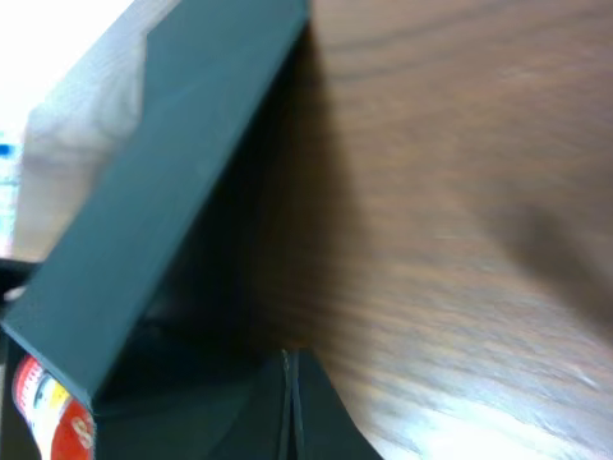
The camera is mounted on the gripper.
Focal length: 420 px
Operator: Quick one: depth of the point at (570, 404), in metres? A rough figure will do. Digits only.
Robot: 0.11
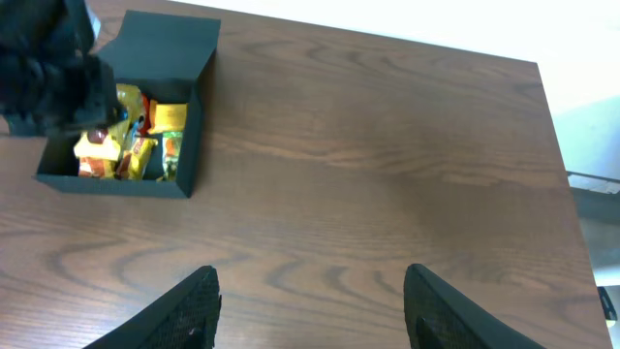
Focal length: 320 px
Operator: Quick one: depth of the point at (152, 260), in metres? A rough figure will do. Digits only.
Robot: 0.49
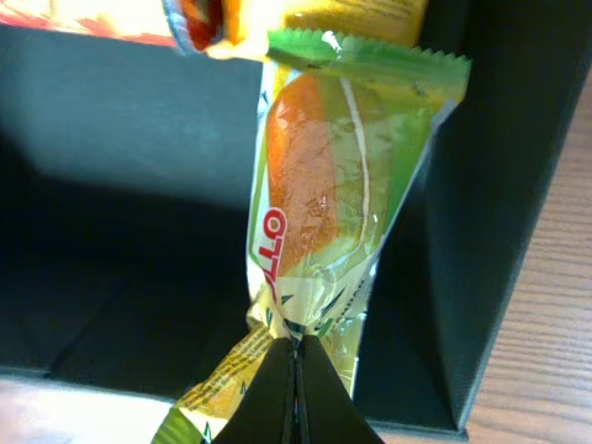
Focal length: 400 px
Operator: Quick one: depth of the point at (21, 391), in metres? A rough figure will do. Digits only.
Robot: 0.21
